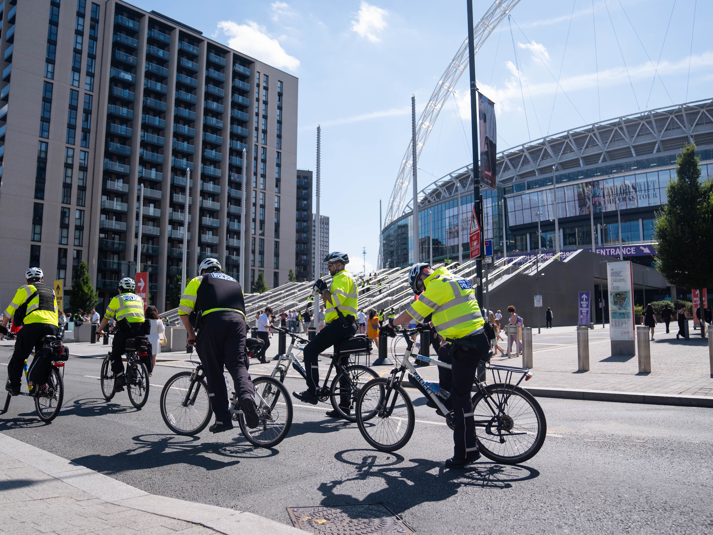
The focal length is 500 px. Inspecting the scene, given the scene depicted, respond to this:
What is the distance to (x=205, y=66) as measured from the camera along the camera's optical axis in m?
67.1

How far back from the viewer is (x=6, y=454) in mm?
4262

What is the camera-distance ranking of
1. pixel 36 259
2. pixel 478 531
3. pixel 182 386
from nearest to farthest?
1. pixel 478 531
2. pixel 182 386
3. pixel 36 259

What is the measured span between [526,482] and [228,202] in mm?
68573

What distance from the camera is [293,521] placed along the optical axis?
3.02m

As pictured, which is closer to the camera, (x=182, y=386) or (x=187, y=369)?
(x=182, y=386)

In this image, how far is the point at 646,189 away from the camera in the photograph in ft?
222

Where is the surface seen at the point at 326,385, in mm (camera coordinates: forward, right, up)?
(5885, -348, -1373)

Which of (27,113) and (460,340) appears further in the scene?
(27,113)

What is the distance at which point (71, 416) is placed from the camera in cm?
632

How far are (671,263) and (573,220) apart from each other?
184 ft

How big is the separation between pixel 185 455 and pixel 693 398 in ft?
23.3

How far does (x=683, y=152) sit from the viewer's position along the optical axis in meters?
23.3

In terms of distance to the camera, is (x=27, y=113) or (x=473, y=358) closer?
(x=473, y=358)

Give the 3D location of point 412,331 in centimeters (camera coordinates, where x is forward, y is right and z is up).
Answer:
(476, 53, -61)

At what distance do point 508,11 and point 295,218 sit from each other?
4328cm

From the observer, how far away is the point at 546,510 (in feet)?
10.5

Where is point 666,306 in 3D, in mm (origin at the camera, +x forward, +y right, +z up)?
(31939, 19605, -2491)

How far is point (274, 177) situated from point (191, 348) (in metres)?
71.7

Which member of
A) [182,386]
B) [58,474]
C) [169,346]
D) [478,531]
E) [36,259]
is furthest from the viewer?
[36,259]

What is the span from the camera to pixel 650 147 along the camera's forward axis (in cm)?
7704

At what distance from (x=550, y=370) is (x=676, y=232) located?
1511 centimetres

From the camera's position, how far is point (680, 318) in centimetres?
2118
